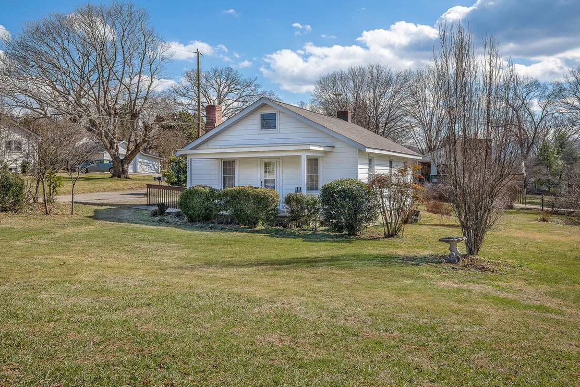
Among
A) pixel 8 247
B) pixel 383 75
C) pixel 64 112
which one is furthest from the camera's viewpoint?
pixel 383 75

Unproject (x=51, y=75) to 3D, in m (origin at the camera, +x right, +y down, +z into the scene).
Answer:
(-17.60, -8.67, 30.09)

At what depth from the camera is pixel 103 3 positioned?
3124 cm

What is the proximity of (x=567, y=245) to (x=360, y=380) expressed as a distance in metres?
11.6

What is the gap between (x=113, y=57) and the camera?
1248 inches

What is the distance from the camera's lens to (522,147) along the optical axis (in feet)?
34.0

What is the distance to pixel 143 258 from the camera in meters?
8.83

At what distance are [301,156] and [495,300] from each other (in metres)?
10.5

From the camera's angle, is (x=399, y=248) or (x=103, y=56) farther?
(x=103, y=56)

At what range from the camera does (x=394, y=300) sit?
6.09 metres

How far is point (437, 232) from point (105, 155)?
157ft

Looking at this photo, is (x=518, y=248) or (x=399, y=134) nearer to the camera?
(x=518, y=248)

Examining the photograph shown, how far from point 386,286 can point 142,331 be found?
4.04 m

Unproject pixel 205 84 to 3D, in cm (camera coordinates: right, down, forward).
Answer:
(-984, -1275, 4812)

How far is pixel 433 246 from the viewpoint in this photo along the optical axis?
37.8 feet

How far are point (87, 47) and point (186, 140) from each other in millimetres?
10404

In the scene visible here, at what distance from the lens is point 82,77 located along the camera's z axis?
31.0 meters

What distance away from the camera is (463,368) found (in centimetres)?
391

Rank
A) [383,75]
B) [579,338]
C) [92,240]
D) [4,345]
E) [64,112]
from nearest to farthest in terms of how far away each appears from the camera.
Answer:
[4,345], [579,338], [92,240], [64,112], [383,75]

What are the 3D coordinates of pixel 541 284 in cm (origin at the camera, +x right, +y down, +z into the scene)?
(443, 160, 746)

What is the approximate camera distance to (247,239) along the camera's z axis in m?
12.1

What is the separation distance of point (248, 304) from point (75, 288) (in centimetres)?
261

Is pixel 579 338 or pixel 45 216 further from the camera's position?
pixel 45 216
